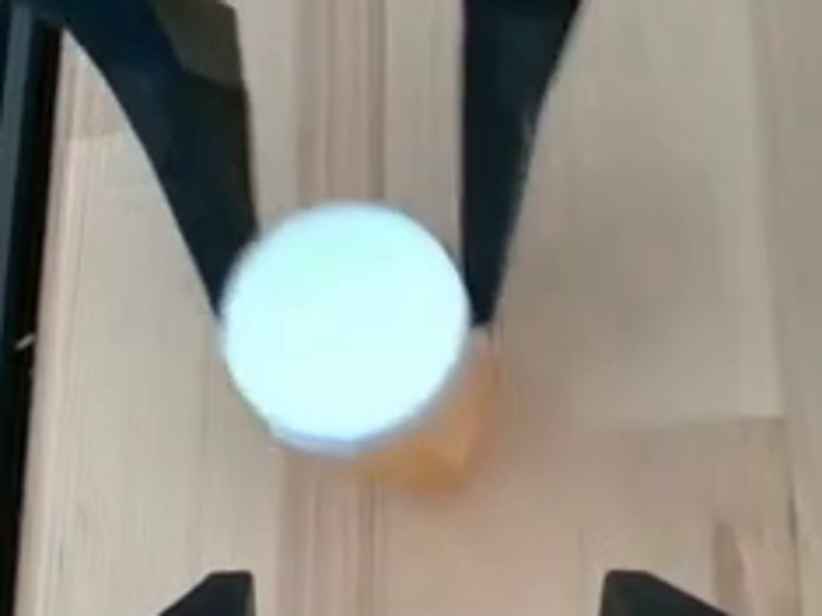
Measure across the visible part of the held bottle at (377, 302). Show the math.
Actual span: about 4.5 cm
Edges: (320, 454), (409, 218)
Span in pixels = sqrt((409 - 320)^2 + (454 - 218)^2) = 252 px
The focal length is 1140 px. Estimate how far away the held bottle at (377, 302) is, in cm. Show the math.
Distance from the camera = focal length * actual span / span in pixels = 1140 * 4.5 / 252 = 20.4 cm
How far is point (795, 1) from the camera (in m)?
0.285
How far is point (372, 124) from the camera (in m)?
0.303
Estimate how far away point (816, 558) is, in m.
0.254
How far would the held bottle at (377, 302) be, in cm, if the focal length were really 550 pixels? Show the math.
Distance from the camera = focal length * actual span / span in pixels = 550 * 4.5 / 252 = 9.8 cm
